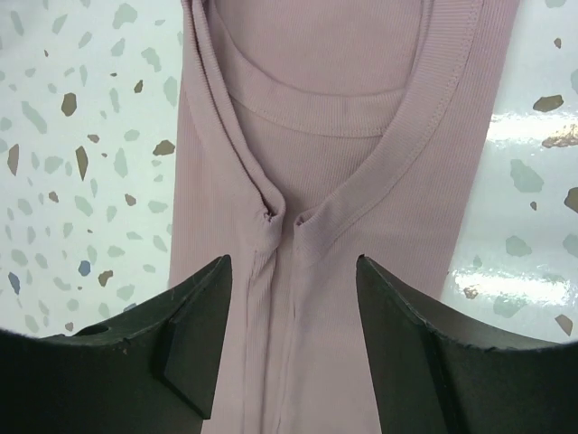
Input: How distant is the pink cloth at pixel <334, 117> from the gripper fingertips (mm)? Format: JSON
Output: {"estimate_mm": 113}
